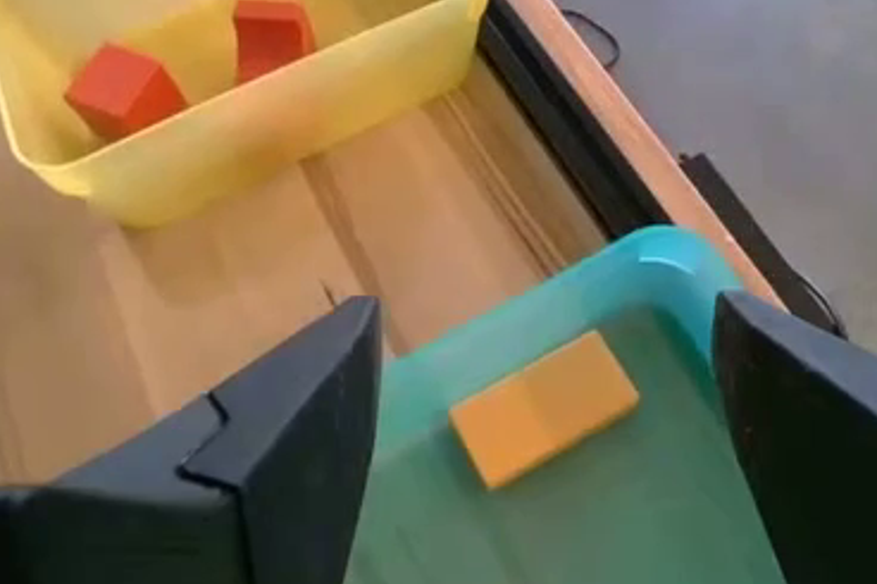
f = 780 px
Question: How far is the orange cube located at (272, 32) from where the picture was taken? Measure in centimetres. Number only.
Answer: 33.5

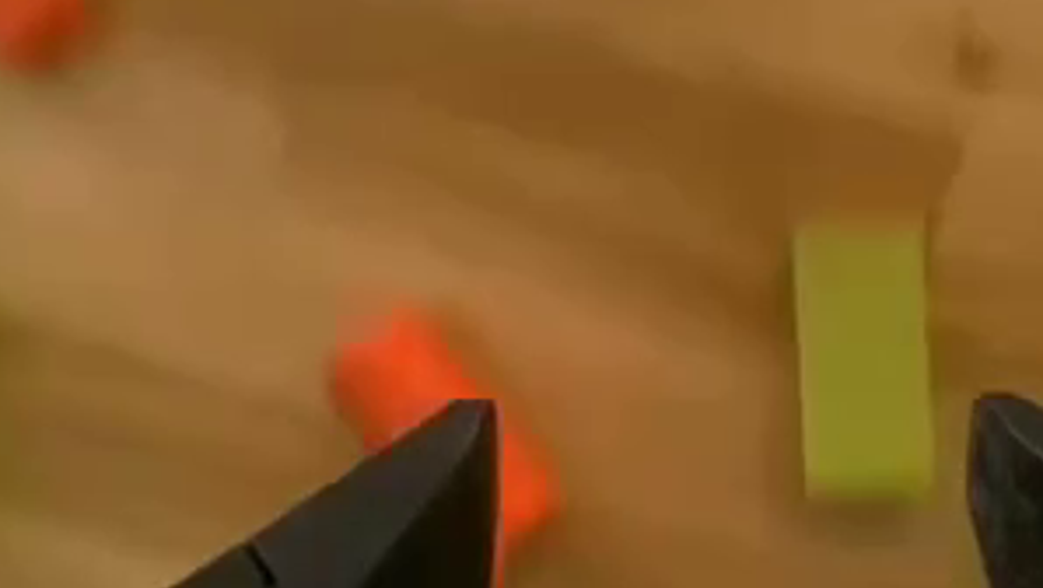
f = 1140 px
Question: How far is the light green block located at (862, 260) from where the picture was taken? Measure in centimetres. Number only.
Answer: 26.9

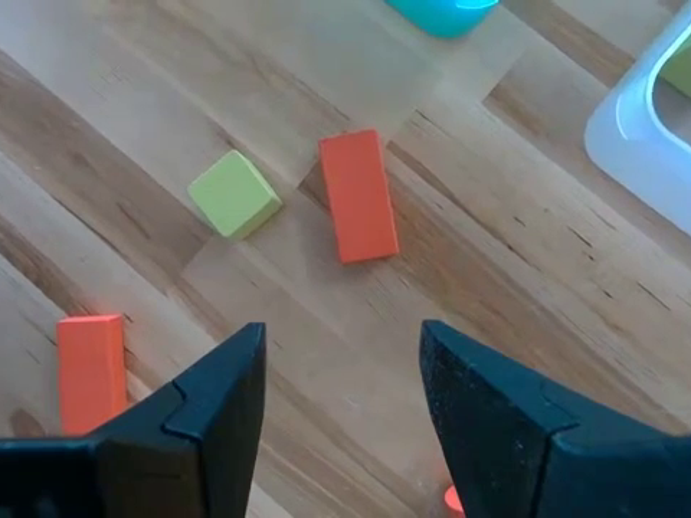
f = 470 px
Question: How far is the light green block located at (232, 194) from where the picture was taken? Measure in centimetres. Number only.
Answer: 21.4

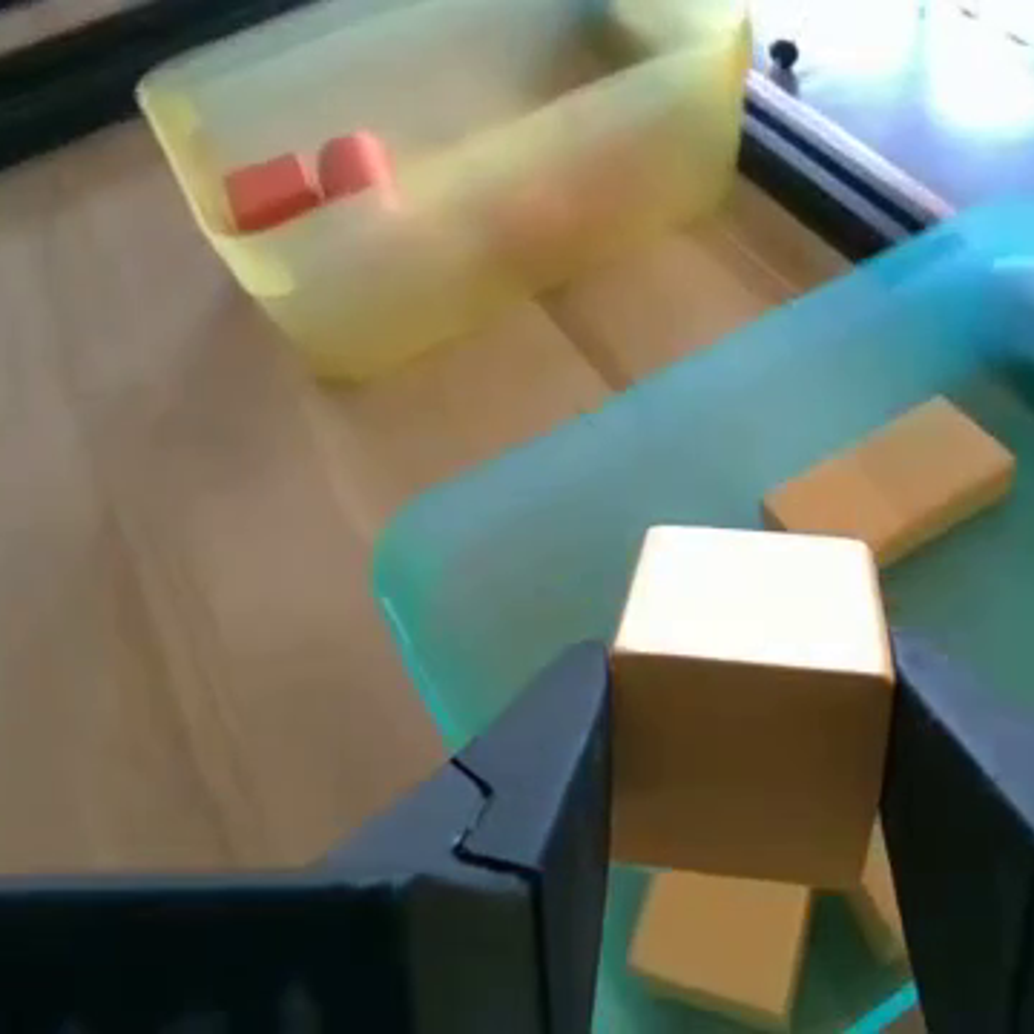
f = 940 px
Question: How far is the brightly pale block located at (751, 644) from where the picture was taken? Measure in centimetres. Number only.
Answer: 9.5

